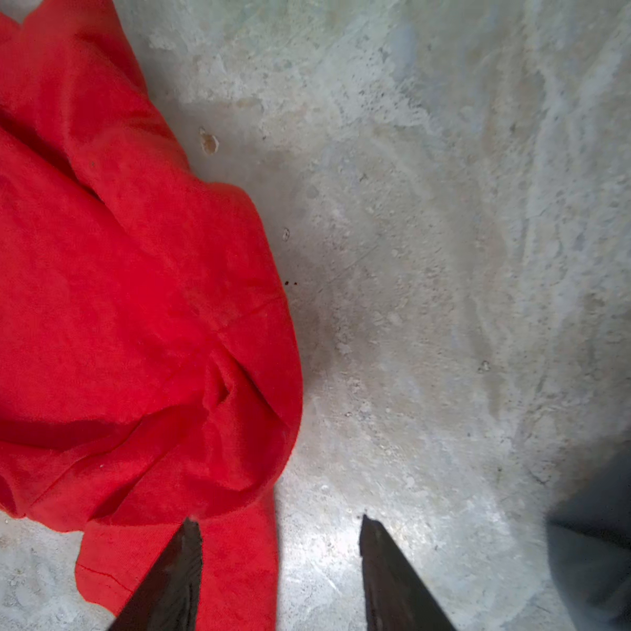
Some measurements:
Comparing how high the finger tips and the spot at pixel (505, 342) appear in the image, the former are lower.
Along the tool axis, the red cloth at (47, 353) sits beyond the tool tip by 4.1 inches.
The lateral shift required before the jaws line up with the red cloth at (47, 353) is 4.8 inches left.
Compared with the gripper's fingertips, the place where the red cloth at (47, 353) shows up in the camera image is higher.
